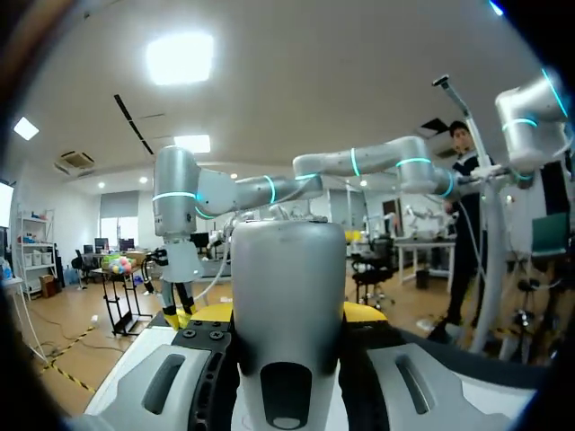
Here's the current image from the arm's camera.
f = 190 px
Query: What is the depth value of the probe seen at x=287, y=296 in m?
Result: 0.07
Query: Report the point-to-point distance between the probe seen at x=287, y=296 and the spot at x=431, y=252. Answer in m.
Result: 4.03
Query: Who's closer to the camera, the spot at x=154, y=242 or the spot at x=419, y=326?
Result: spot at x=419, y=326
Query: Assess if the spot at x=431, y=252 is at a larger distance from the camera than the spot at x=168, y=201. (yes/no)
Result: Yes.
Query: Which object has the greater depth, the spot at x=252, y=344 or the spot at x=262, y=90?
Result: spot at x=262, y=90
